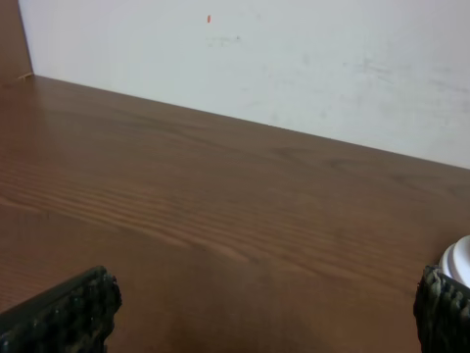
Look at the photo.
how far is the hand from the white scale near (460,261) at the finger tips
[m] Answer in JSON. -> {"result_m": 0.293}
